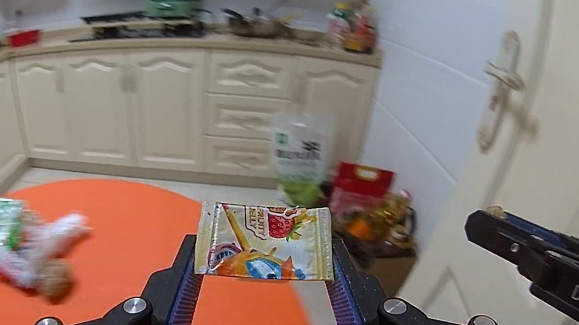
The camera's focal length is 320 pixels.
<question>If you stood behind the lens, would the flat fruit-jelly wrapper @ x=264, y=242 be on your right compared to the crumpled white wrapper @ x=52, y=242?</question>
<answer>yes</answer>
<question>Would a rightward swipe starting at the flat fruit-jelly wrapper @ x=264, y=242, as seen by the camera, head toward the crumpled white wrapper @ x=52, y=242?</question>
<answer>no</answer>
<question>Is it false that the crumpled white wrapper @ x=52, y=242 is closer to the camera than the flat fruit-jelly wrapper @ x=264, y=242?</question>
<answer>yes</answer>
